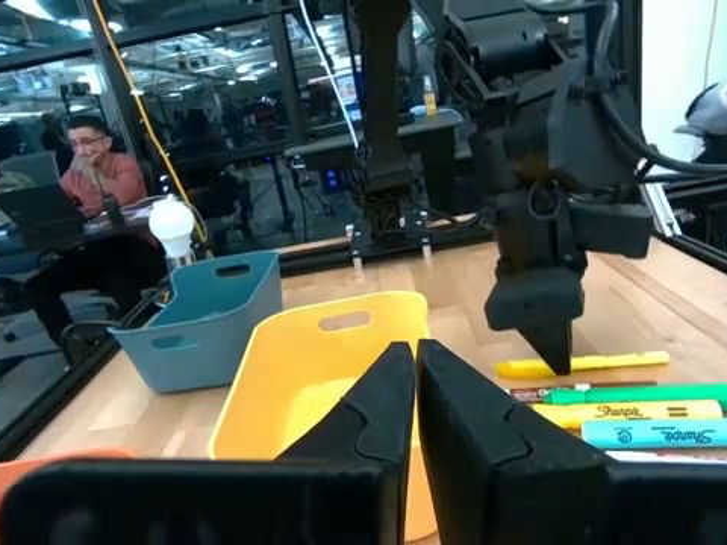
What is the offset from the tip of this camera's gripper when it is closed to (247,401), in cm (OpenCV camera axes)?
(-9.1, 6.9, 22.8)

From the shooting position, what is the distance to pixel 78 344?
0.628 m

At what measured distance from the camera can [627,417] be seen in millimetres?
321

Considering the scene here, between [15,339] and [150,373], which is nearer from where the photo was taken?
[150,373]

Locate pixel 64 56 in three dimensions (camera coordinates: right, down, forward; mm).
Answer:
(-2027, -1463, 3332)

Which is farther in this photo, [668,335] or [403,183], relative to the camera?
[403,183]

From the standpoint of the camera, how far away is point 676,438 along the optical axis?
30.2 cm

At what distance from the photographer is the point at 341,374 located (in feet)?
1.481

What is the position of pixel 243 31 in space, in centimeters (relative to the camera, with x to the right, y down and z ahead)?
(-81.4, -163.4, 332.3)

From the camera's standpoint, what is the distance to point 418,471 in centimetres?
32.4

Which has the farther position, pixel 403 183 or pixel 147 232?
pixel 147 232

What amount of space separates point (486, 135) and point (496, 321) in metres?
0.140

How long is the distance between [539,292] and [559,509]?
0.309 m

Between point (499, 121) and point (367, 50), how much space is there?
291mm

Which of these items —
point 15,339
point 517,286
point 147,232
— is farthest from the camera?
point 15,339

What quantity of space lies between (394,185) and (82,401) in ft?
1.565

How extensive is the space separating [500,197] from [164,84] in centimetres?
357.5

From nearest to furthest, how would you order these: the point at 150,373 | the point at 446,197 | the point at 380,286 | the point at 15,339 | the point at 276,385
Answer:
the point at 276,385 < the point at 150,373 < the point at 380,286 < the point at 446,197 < the point at 15,339

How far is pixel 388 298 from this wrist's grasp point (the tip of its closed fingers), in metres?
0.323

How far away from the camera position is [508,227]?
36.2 cm

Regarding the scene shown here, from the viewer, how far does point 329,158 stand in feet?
4.075

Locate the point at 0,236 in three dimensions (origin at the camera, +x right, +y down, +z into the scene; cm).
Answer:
(-166.3, -16.3, 225.1)

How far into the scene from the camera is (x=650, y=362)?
39.7 centimetres

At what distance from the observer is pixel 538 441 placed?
0.201 ft

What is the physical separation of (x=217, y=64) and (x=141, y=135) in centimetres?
74.2

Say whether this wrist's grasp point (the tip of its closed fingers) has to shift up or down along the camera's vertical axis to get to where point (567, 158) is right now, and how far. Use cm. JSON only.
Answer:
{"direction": "up", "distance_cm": 9.0}

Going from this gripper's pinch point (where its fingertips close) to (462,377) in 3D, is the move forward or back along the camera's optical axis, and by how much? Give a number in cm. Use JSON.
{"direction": "back", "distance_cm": 2.7}
